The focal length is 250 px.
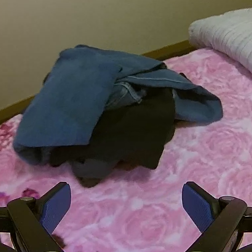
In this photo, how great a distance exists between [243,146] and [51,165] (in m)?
0.452

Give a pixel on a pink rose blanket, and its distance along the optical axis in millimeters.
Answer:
[240, 162], 521 millimeters

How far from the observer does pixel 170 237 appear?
0.424m

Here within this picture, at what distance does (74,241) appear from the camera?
17.38 inches

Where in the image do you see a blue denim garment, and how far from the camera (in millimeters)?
(75, 109), 488 millimeters

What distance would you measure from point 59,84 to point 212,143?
1.250 ft

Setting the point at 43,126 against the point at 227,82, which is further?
the point at 227,82

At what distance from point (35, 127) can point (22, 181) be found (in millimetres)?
159

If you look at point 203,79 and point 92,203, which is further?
point 203,79

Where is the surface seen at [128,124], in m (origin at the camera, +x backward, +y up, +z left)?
(-0.508, 0.002, -0.005)

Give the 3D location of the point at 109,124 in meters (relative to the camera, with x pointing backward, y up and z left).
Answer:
(-0.503, 0.004, 0.033)

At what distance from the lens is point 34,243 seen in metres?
0.062

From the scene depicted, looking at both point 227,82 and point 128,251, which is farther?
point 227,82

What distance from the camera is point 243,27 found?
738 millimetres

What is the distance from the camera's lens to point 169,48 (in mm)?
1708

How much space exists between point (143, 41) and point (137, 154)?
1269 millimetres

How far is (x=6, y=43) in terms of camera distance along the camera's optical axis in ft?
3.973

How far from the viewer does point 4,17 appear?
1123 mm

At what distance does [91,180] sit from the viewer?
1.705ft
